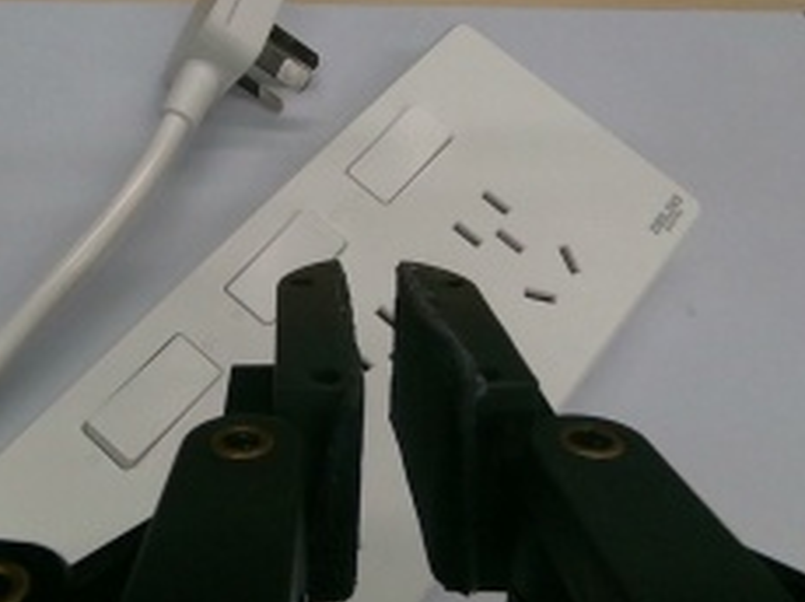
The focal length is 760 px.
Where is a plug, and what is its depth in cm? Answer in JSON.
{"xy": [239, 50], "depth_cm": 19.3}
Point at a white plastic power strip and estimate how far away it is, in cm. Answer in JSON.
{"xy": [470, 180], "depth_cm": 19.4}
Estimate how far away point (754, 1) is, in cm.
29.5
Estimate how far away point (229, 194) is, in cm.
21.2
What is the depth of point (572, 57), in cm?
24.6
